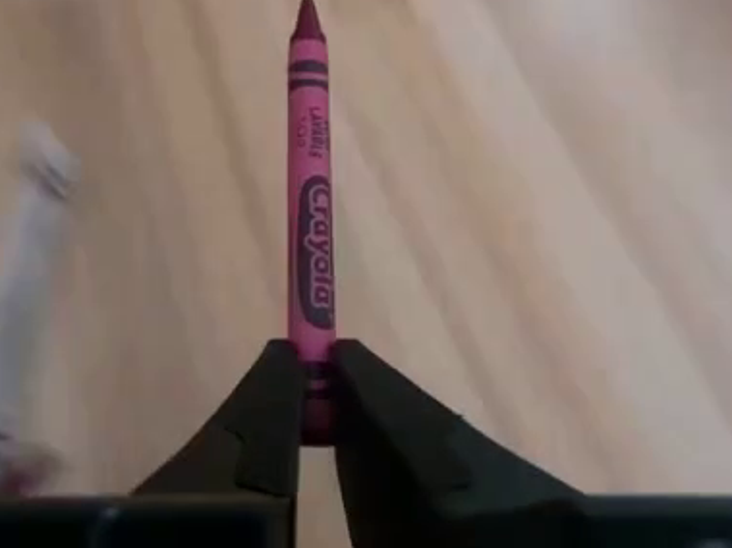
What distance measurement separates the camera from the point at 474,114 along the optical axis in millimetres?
190

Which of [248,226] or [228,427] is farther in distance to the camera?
[248,226]

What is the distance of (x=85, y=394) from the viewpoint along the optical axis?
0.441 feet

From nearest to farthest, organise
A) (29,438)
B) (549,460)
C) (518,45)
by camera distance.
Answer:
(29,438)
(549,460)
(518,45)

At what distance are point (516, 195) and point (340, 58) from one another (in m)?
0.065

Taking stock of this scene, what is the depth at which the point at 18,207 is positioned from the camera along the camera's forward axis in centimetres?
14.7

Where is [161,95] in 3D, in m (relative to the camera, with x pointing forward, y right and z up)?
(0.169, -0.058, 0.051)

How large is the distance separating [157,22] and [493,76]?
103mm

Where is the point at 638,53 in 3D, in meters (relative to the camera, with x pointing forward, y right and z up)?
(0.213, 0.086, 0.071)

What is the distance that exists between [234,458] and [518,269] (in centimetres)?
12.3

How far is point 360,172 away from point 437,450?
11.4 cm

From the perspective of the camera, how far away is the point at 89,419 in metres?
0.133

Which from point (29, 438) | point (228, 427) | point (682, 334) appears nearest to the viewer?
point (228, 427)

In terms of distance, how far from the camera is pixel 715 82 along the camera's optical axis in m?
0.215

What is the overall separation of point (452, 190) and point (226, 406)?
0.380ft

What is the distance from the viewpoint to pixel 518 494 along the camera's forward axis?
0.061m

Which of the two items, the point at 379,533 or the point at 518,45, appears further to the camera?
the point at 518,45

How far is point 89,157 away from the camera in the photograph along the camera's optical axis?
0.157m

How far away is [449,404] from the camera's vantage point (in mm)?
154

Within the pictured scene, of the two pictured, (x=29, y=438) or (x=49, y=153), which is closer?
(x=29, y=438)

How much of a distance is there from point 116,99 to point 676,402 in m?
0.165

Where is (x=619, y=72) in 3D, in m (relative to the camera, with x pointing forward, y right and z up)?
(0.208, 0.078, 0.063)

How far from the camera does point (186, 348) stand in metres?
0.144
